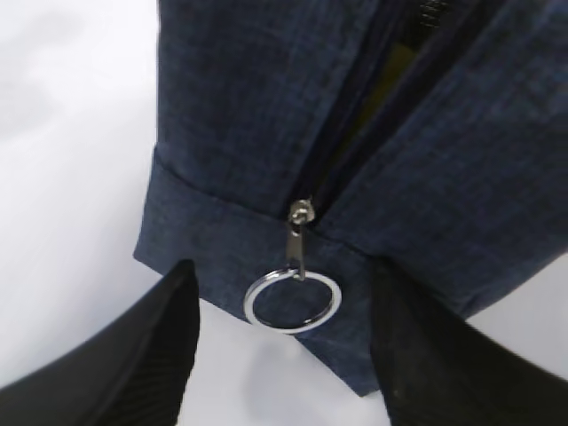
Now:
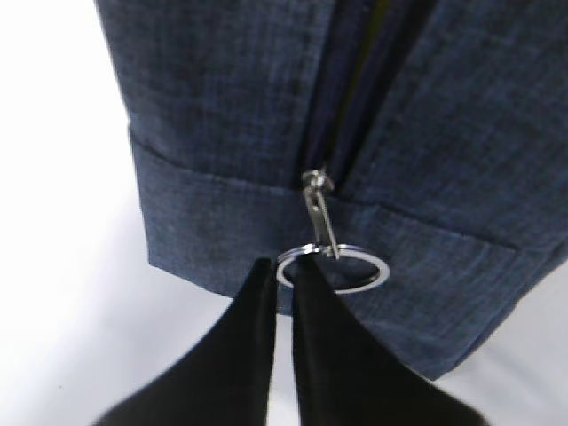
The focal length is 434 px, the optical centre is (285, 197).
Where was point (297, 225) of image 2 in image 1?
[275, 248]
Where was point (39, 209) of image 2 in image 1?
[37, 202]
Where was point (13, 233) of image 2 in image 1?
[10, 221]
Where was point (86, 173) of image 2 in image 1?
[86, 175]
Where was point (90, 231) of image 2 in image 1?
[84, 228]
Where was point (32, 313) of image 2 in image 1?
[20, 296]
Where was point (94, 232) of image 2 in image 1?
[87, 229]
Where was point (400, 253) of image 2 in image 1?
[351, 277]
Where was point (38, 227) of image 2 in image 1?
[34, 218]
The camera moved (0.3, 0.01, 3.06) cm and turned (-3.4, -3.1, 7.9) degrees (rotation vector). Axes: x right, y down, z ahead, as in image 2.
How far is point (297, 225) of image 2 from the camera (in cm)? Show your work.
Same point in image 1: (275, 248)
Lens distortion: small
With the camera's turn undone = (275, 248) rotated by (3.4, 3.1, -7.9) degrees = (304, 221)
Disparity in x = 304 - 297 = 7 px, too small to triangulate
Estimated depth ~ 10.5 cm
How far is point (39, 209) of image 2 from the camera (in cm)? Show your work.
Same point in image 1: (37, 202)
Lens distortion: small
With the camera's turn undone = (37, 202) rotated by (3.4, 3.1, -7.9) degrees = (69, 208)
Disparity in x = 69 - 39 = 30 px
Pixels from centre = 69 - 285 = -216 px
Depth = (focal length * move right - pixels from centre * move ahead) / disparity = (434 * 0.3 - (-216) * 3.06) / 30 = (130.2 - (-660.96)) / 30 = 791.16 / 30 = 26.4 cm
